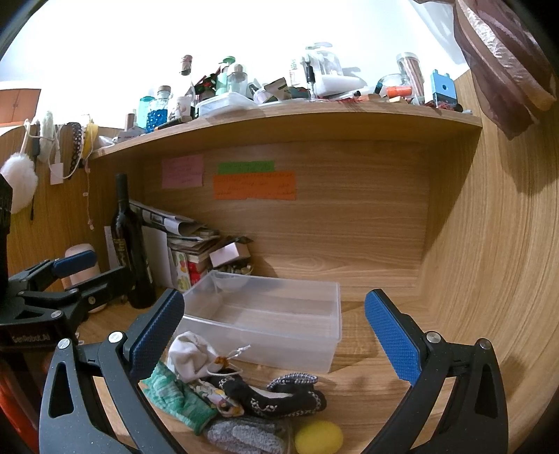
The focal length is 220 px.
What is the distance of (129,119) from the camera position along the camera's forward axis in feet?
1.16

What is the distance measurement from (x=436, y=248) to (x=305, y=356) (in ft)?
1.12

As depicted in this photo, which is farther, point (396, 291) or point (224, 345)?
point (396, 291)

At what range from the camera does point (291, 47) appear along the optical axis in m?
0.36

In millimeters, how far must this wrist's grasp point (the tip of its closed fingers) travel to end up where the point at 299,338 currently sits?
150

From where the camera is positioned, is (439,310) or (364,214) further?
(364,214)

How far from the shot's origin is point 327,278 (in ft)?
1.67

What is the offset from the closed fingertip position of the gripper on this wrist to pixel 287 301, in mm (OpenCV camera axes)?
(26, 101, 283)

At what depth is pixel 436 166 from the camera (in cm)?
34.1

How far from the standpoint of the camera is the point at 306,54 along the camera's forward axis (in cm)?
34.7

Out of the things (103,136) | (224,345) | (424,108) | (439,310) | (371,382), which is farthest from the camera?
(103,136)

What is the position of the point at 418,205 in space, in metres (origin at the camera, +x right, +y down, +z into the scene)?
(0.329, -0.059, 0.411)

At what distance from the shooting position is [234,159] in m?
0.50

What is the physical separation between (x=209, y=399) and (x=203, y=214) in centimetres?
45.9

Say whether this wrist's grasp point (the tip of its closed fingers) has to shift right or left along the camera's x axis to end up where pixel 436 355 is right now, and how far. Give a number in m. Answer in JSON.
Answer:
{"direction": "right", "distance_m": 0.056}

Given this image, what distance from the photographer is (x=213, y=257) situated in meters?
0.49

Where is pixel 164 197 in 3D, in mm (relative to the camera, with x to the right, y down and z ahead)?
(-320, -101, 572)

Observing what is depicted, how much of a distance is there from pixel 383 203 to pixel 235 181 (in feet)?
1.15

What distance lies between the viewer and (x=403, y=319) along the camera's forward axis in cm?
7.5

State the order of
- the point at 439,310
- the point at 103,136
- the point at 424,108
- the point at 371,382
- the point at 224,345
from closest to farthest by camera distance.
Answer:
the point at 424,108 < the point at 371,382 < the point at 224,345 < the point at 439,310 < the point at 103,136

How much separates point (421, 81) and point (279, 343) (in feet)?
1.75

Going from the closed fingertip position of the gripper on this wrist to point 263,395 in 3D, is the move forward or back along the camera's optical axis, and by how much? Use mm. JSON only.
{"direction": "forward", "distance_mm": 36}

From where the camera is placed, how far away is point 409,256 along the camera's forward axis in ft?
1.45

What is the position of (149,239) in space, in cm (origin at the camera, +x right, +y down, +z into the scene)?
(-29.5, 1.8, 45.3)

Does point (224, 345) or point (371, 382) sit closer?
point (371, 382)

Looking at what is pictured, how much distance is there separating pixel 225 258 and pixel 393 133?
433 mm

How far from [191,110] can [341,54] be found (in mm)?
387
